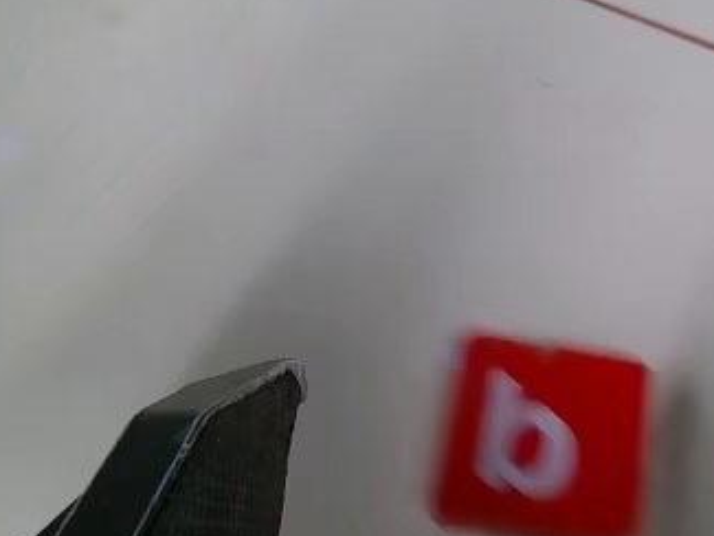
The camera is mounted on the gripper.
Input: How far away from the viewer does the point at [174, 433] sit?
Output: 7.5 centimeters.
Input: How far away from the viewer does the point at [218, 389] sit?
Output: 9.3 centimeters.
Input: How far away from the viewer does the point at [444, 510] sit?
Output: 13.4 centimeters.
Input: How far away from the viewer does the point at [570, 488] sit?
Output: 13.1 centimeters.
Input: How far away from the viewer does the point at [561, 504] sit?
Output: 13.0 centimeters.
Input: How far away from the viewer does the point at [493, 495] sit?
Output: 13.1 centimeters.
